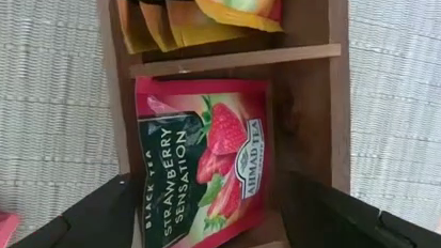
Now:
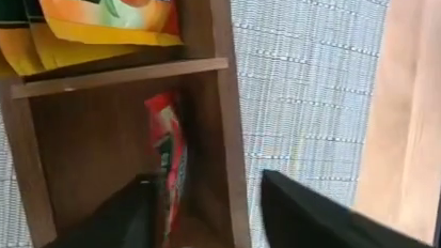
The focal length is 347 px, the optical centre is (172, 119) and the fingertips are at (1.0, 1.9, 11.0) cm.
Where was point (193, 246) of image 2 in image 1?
[283, 241]
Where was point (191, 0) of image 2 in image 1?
out of view
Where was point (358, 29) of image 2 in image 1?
out of view
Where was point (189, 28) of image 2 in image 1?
[294, 14]
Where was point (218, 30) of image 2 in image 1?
[333, 15]
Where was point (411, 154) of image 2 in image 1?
out of view
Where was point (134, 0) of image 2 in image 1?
out of view
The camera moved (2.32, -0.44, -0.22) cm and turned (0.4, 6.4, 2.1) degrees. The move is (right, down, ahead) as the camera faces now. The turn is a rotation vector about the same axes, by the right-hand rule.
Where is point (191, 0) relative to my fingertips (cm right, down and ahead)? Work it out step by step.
In image 1: out of view, so can't triangulate
Depth ≈ 11.5 cm
Right of the camera = (x − centre x) × depth / focal length = (191 − 172) × 11.5 / 347 = 0.6 cm
Down from the camera = (y − centre y) × depth / focal length = (0 − 119) × 11.5 / 347 = -3.9 cm
From the fingertips = (right, down, depth) − fingertips = (0.6, -3.9, 11.5) − (1.0, 1.9, 11.0) = (-0.4, -5.8, 0.5) cm
Would closing now pinch that exact spot? no
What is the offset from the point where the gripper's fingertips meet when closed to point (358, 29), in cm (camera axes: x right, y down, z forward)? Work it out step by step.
In image 1: out of view, so can't triangulate
Depth ≈ 21.2 cm
Right of the camera ≈ 11.5 cm
Down from the camera ≈ -5.6 cm
From the fingertips = (right, down, depth) − fingertips = (11.5, -5.6, 21.2) − (1.0, 1.9, 11.0) = (10.5, -7.5, 10.2) cm
Would closing now pinch that exact spot? no
